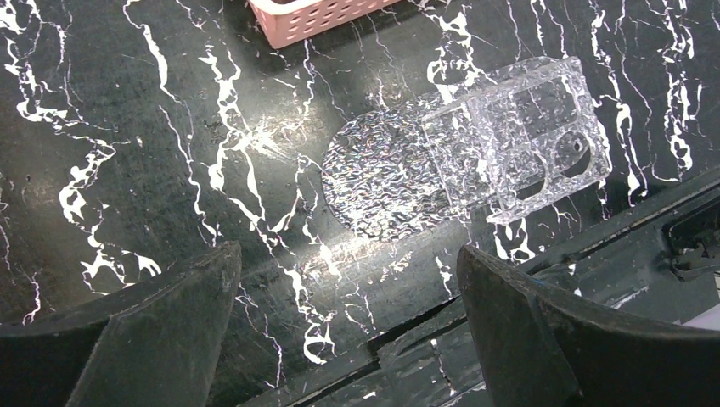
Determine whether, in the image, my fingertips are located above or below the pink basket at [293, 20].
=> below
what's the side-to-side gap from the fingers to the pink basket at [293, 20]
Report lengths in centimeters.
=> left: 4.0
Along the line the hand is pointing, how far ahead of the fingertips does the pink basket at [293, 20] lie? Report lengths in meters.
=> 0.184
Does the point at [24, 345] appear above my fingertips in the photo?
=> no
